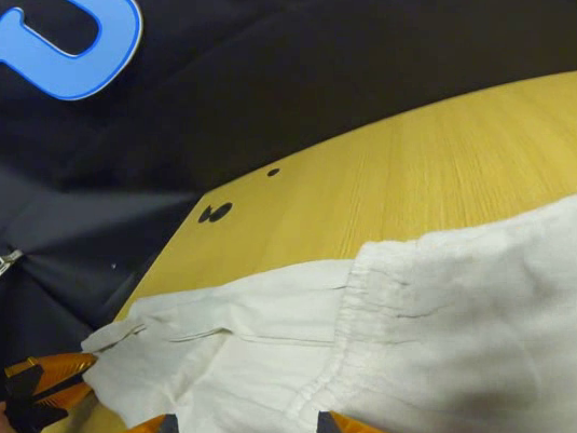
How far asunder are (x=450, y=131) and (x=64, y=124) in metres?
0.725

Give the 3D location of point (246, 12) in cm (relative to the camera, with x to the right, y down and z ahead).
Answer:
(-4.4, -35.0, 43.0)

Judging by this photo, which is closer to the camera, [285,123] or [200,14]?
[200,14]

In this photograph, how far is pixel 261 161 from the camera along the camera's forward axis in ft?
2.289

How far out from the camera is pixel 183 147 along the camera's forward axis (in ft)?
2.195

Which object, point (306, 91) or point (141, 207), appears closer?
point (306, 91)

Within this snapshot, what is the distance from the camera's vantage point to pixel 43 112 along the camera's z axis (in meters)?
0.579

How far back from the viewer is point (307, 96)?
556mm

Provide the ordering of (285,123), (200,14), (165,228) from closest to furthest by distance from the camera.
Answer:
(200,14)
(285,123)
(165,228)

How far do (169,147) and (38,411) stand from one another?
59.6 centimetres

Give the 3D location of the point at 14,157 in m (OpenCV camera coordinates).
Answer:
(-0.685, -0.213, 0.676)

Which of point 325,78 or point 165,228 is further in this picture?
point 165,228

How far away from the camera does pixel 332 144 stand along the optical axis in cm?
61.5

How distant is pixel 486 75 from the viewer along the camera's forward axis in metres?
0.457

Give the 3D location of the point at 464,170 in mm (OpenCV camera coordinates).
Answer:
(205, -68, 364)

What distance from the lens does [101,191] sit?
0.778 m

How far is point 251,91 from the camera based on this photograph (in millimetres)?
552

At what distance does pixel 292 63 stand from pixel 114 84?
1.042 ft

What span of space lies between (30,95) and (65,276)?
2.189ft

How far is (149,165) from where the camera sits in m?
0.711

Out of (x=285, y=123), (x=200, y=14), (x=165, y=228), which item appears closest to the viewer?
(x=200, y=14)

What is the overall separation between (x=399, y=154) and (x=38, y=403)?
2.138 feet

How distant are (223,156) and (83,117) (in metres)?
0.311
